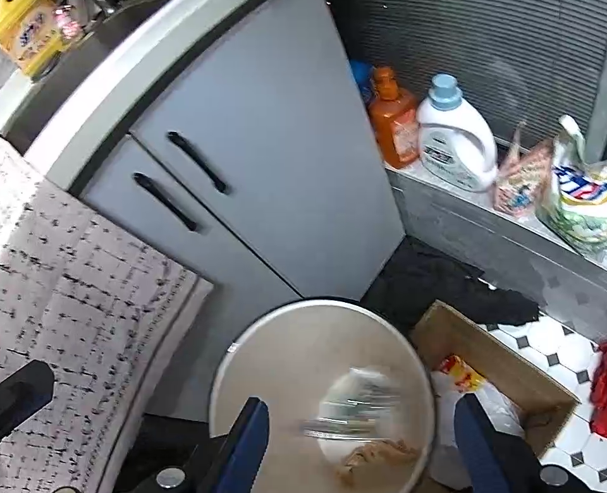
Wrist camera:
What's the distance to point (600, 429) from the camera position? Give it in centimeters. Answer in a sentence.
Point (600, 429) is at a depth of 63.2 cm.
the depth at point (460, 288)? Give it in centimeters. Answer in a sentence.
Looking through the camera, point (460, 288) is about 97.7 cm away.
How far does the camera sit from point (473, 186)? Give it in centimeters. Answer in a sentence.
The camera depth at point (473, 186) is 71.6 cm.
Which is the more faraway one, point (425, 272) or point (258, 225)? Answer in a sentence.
Between point (258, 225) and point (425, 272), the one that lies farther from the camera is point (425, 272).
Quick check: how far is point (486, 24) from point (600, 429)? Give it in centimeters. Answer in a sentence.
The straight-line distance between point (486, 24) and point (600, 429) is 88.9 cm.
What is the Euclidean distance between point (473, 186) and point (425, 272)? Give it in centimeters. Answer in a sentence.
A straight line from point (473, 186) to point (425, 272) would be 37.2 cm long.
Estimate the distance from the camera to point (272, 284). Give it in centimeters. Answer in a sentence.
In this image, the depth of point (272, 284) is roughly 70.5 cm.
